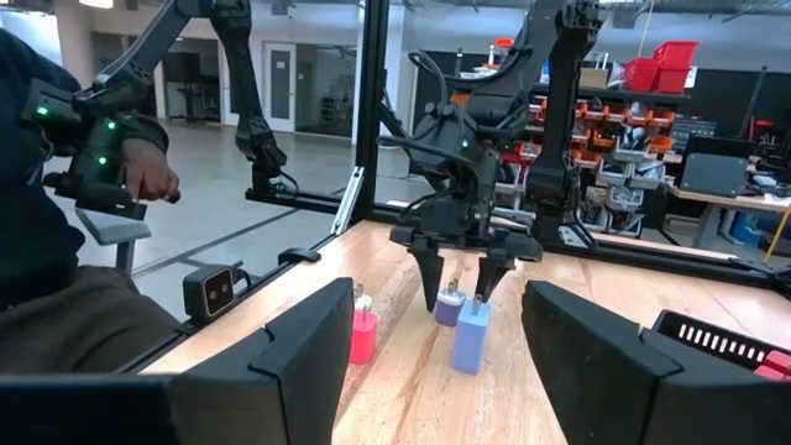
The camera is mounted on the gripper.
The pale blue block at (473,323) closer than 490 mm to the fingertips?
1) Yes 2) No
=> 1
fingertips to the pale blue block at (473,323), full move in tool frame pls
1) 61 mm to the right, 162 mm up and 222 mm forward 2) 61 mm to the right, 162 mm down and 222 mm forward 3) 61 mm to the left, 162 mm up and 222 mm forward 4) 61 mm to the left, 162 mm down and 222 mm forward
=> 2
